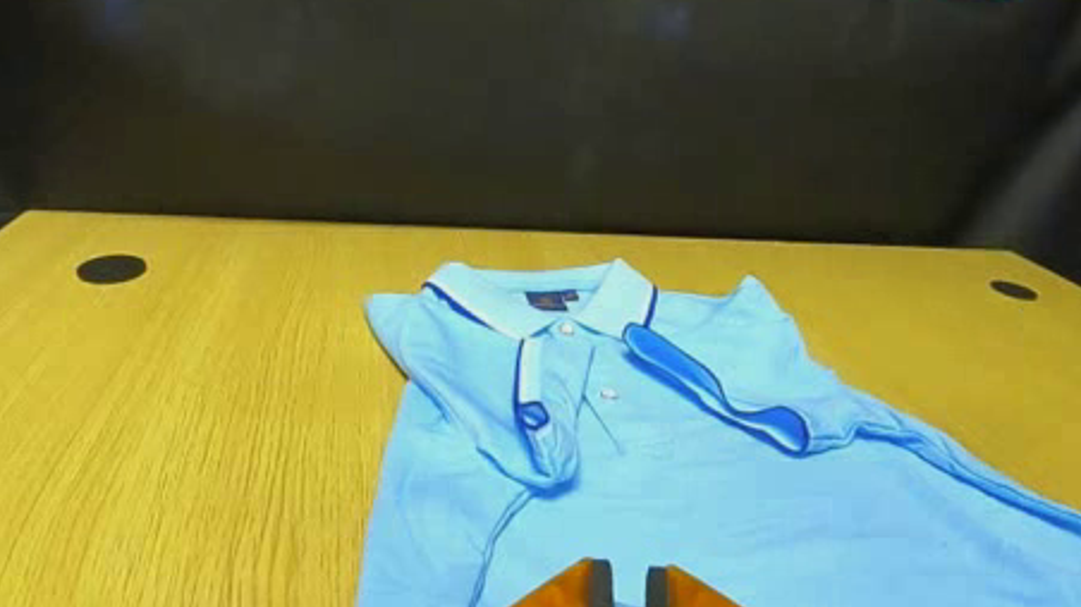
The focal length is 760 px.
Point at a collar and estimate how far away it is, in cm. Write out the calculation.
Position in the image: (613, 295)
Edges: (443, 301), (656, 301)
Size in pixels = 656 − 443 = 213 px
Actual size ≈ 13.8 cm
Depth = focal length × actual size / size in pixels = 760 × 13.8 / 213 = 49.2 cm
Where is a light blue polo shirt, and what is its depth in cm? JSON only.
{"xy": [634, 433], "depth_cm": 36.2}
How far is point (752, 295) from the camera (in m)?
0.496
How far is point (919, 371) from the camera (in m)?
0.468
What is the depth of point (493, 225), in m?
0.671
